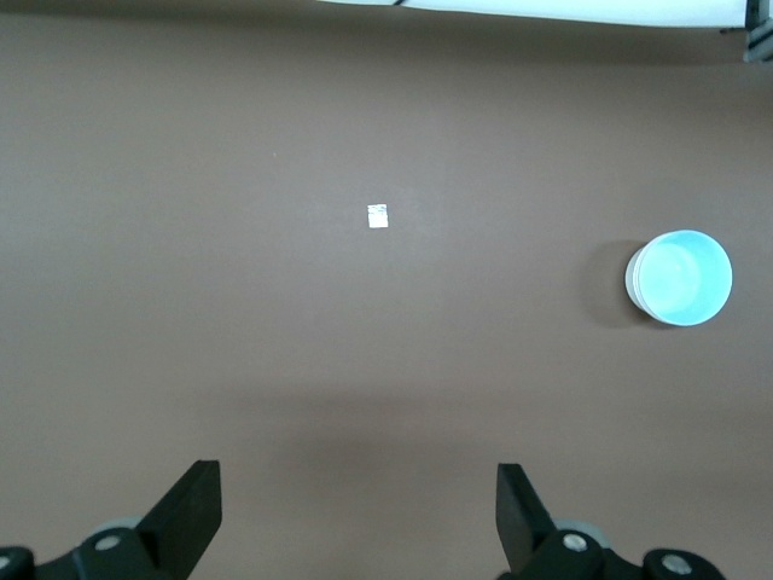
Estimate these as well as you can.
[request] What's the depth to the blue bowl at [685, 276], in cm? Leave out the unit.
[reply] 62.1
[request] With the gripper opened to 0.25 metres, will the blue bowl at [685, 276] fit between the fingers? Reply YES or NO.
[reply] YES
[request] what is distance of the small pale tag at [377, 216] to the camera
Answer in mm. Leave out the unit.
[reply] 627
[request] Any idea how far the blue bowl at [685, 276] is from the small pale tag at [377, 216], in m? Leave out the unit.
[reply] 0.419
